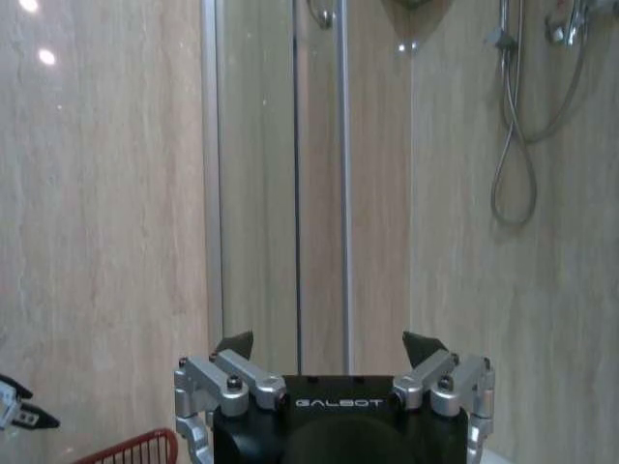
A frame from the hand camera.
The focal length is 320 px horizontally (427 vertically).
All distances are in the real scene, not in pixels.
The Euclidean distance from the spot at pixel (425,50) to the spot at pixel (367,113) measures 347 mm.
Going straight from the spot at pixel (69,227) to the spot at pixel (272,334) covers 544 mm.
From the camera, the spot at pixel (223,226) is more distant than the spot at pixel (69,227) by 169 mm.
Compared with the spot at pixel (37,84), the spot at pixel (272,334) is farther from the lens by 305 mm.
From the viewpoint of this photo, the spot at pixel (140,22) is 752 mm away.
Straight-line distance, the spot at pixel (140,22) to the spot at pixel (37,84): 238 mm.
